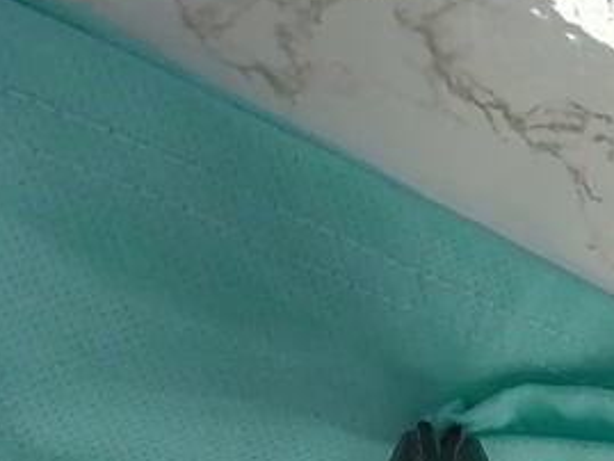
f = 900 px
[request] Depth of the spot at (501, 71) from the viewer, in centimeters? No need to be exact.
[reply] 13 centimeters.
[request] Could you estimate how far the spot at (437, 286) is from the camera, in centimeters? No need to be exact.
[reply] Approximately 14 centimeters.
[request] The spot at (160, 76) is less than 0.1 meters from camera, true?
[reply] No
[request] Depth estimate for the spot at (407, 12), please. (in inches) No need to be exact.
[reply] About 5 inches.
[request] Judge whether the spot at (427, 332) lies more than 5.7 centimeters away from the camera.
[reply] Yes
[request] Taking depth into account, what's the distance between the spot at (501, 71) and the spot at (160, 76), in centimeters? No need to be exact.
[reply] The distance is about 5 centimeters.
